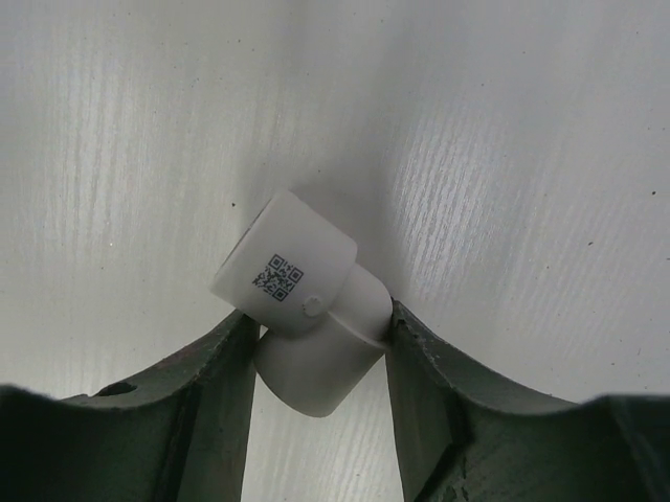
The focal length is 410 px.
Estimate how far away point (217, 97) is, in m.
0.127
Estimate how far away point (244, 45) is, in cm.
12.2
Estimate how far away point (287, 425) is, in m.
0.168
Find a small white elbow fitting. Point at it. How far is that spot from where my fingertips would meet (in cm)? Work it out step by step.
Where the fingertips would meet: at (324, 310), depth ≈ 14.9 cm
Small white elbow fitting: at (291, 274), depth ≈ 10.9 cm
Forward = object depth - fingertip depth = 10.9 - 14.9 = -4.0 cm
Right of the fingertips ≈ -0.8 cm
Down from the fingertips ≈ -1.5 cm
Distance = sqrt(forward^2 + right^2 + down^2) = sqrt((-4.0)^2 + (-0.8)^2 + (-1.5)^2) = 4.3 cm
